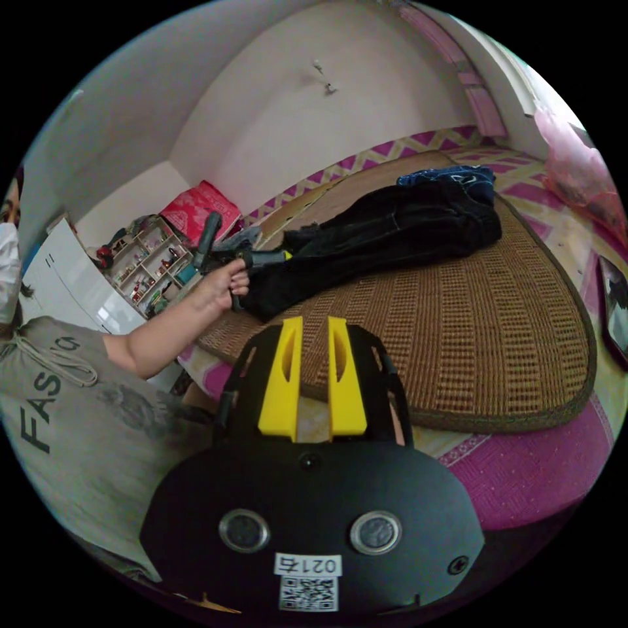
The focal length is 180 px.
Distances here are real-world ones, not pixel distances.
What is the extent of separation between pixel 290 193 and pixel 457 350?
282.8 centimetres

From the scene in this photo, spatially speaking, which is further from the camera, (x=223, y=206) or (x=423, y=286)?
(x=223, y=206)

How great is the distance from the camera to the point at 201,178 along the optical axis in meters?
2.522

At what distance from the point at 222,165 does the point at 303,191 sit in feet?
5.321

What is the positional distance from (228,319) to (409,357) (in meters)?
0.488

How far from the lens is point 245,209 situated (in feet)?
9.375

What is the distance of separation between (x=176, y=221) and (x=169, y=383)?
2.733 m

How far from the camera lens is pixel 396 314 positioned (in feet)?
0.862

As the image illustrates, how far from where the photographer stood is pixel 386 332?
25.2 cm

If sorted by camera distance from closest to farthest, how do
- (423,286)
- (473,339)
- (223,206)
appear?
1. (473,339)
2. (423,286)
3. (223,206)

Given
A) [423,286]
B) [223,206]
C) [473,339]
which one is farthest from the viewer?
[223,206]

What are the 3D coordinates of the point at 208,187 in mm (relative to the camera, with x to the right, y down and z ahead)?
(-2024, -2436, 2567)

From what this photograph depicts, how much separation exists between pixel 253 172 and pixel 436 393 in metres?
3.250

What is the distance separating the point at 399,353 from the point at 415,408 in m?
0.074

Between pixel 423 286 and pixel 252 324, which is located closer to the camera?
pixel 423 286

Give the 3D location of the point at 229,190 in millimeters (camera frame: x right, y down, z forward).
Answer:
(-1575, -2285, 2621)

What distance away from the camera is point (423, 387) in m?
0.177

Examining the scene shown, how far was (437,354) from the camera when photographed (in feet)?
0.631

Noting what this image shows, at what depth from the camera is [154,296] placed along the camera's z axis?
2.470m

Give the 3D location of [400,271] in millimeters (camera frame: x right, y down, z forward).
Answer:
(152, -90, 319)

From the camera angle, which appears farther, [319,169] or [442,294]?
[319,169]

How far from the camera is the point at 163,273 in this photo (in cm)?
253.2

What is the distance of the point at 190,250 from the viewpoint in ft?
8.934
